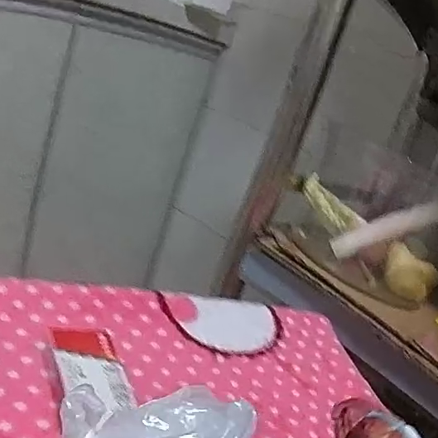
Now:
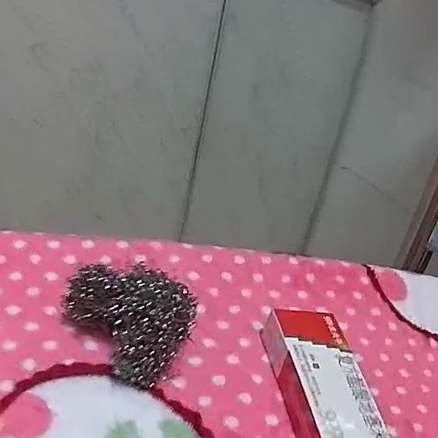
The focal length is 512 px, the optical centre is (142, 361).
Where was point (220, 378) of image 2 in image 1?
[0, 390]
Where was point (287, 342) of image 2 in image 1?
[57, 356]
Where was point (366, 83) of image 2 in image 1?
[206, 129]
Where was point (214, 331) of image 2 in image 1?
out of view
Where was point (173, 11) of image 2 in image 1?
[18, 62]
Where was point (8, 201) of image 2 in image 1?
out of view
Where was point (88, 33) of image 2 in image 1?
out of view
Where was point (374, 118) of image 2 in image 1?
[212, 163]
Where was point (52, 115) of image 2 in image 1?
out of view
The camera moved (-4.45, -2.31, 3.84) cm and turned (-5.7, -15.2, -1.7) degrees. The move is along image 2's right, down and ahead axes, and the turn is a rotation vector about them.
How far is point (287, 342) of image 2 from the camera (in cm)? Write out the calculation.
Match in image 1: (57, 356)
Lens distortion: too large to triangulate
Depth by eye ≈ 25.7 cm
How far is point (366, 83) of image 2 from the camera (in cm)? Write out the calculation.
Match in image 1: (206, 129)
Lens distortion: too large to triangulate
Depth by eye ≈ 86.4 cm
